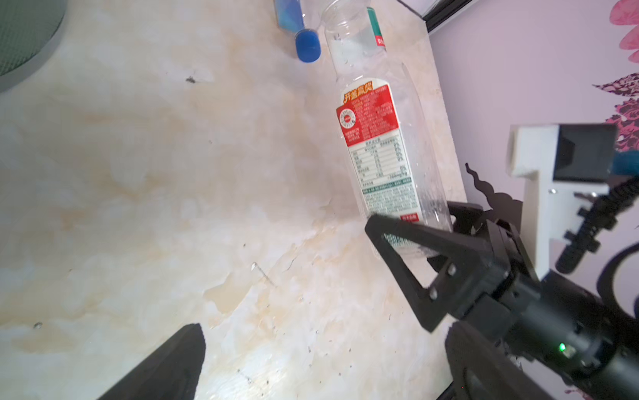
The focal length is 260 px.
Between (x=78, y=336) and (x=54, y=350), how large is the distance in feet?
0.038

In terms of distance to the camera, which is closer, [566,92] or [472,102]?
[566,92]

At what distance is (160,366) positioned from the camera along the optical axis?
0.247 feet

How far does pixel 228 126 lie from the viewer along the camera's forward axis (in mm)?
266

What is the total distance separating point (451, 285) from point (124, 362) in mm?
229

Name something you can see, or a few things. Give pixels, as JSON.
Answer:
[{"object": "clear plastic bottle", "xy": [379, 139]}]

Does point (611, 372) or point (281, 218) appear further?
point (281, 218)

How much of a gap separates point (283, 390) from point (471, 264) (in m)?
0.209

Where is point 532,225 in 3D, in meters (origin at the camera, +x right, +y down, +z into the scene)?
(0.134, 0.015, 0.160)

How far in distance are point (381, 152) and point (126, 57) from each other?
0.752ft

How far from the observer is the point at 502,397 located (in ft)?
0.229

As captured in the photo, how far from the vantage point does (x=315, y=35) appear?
0.310 m

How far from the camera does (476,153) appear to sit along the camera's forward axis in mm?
630

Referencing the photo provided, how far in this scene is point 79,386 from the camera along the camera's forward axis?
17.3 centimetres

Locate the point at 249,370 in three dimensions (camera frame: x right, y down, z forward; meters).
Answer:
(-0.063, 0.142, 0.237)

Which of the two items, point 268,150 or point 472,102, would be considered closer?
point 268,150

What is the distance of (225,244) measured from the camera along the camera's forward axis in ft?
0.799

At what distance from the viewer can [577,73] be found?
484 millimetres
